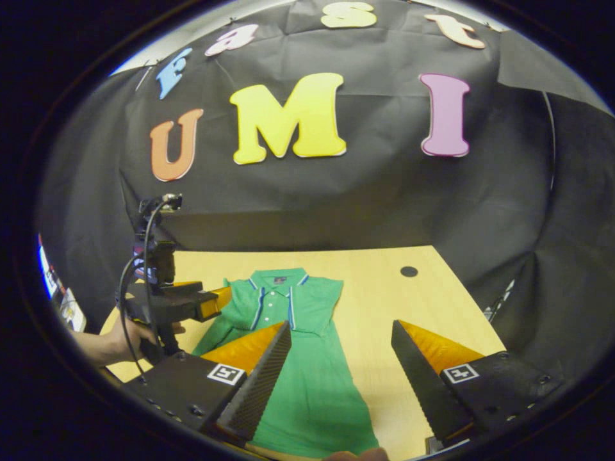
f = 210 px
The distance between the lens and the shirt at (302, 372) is 12 inches.
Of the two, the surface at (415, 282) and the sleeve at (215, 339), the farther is the surface at (415, 282).
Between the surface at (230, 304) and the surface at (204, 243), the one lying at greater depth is the surface at (204, 243).
